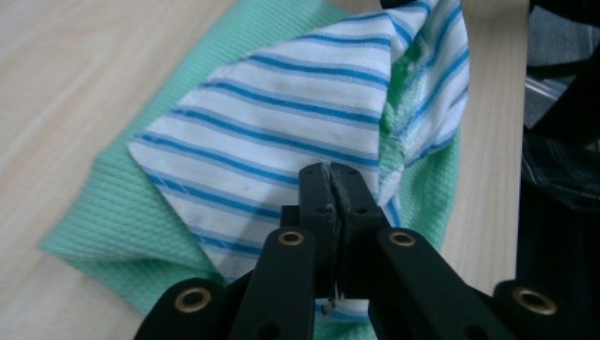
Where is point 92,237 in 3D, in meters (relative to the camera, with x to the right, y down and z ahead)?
(-0.075, 0.024, 0.110)

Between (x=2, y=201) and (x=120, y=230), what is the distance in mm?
53

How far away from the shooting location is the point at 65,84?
0.473 ft

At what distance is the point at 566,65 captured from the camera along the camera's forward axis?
3.480 feet

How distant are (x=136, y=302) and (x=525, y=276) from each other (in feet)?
0.78

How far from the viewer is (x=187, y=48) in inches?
6.52

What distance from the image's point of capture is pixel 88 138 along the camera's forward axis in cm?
13.6

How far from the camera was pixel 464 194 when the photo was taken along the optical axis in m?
0.16

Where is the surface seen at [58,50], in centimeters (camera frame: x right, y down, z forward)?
(-11.9, -5.9, 15.1)

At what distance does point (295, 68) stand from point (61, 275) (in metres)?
0.12

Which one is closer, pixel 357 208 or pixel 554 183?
pixel 357 208

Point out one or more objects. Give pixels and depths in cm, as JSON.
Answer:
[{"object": "green cloth", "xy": [92, 213], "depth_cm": 11.4}, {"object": "striped cloth", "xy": [283, 135], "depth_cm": 12.4}]

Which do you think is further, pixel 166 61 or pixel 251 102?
pixel 166 61

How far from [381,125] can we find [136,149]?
9.6 cm

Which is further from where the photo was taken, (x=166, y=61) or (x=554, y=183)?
(x=554, y=183)

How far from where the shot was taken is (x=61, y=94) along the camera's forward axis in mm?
142

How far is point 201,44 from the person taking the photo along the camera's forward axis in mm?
165

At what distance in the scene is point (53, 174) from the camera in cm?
12.7
